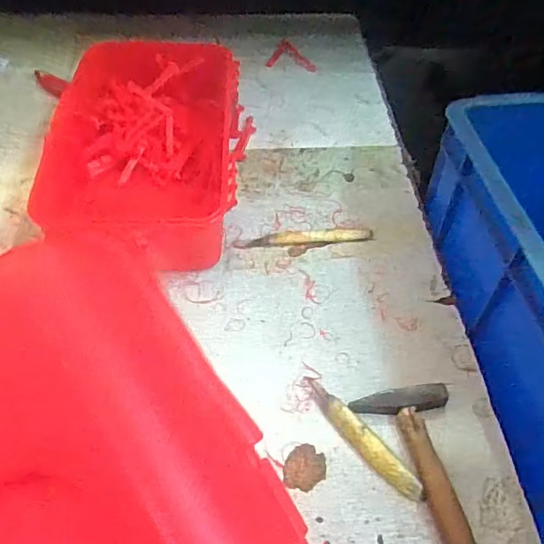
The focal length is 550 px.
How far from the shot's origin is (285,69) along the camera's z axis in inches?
34.92

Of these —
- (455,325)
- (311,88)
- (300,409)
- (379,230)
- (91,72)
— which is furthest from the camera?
(311,88)

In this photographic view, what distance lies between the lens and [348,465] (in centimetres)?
47.0

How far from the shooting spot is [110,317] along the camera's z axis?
0.842 ft

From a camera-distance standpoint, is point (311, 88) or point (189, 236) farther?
point (311, 88)

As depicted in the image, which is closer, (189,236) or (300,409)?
(300,409)

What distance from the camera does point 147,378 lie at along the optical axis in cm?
25.3

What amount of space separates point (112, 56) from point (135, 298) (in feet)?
1.934

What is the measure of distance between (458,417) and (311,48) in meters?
0.673

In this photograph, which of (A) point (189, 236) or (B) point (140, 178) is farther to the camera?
(B) point (140, 178)

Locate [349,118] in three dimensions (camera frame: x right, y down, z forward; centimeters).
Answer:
(11.3, -22.2, 80.2)

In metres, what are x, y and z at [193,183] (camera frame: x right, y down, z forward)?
(-0.099, -0.111, 0.692)

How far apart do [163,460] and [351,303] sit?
37.6cm

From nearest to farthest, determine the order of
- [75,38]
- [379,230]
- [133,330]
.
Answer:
1. [133,330]
2. [379,230]
3. [75,38]

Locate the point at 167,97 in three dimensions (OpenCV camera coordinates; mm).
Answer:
(-147, -245, 777)

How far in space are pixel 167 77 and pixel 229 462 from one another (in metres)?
0.636

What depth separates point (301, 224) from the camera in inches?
26.13

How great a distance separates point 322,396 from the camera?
501mm

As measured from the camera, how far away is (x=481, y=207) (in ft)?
1.824

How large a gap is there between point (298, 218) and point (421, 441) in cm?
30.6

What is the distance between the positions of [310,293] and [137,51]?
42.6cm

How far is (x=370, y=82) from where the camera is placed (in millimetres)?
871

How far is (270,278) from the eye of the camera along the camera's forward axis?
60.7 centimetres
